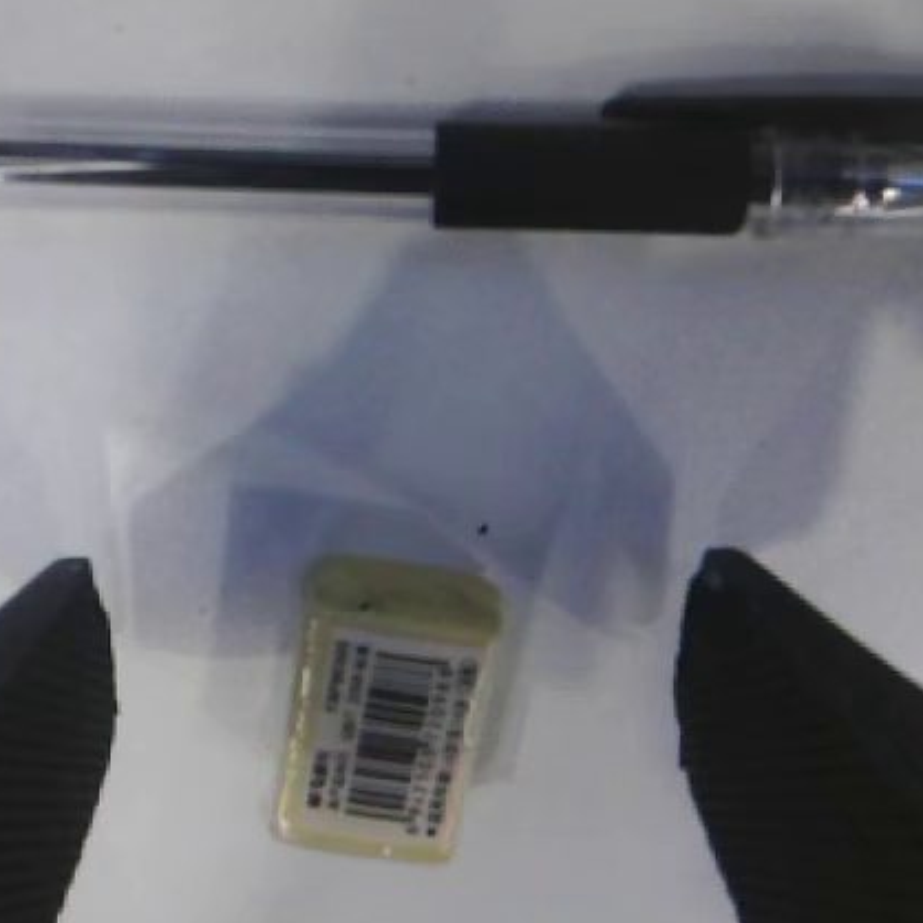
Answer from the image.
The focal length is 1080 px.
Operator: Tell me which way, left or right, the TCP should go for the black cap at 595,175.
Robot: Right
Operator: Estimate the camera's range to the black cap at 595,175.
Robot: 4.0 in
